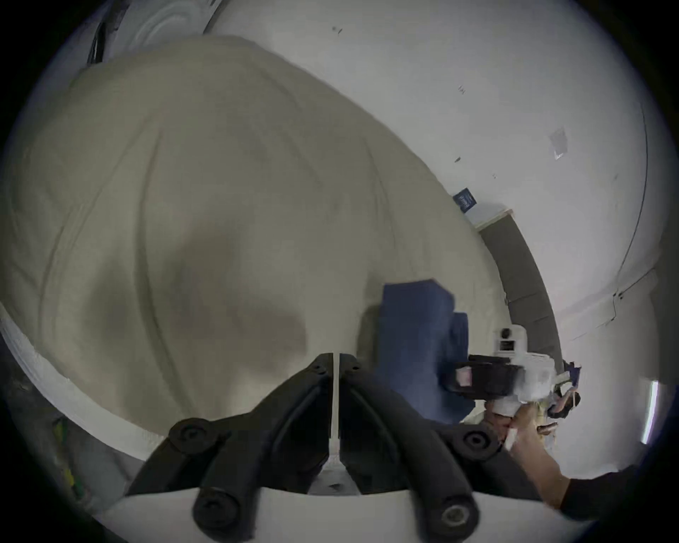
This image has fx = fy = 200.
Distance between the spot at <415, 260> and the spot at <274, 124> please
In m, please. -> 0.322
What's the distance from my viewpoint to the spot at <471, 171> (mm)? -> 979
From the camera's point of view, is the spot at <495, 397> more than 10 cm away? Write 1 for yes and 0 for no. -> 1
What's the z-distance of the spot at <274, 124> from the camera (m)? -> 0.241
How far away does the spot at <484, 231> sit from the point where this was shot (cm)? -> 121.4
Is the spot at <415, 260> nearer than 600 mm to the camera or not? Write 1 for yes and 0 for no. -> 1
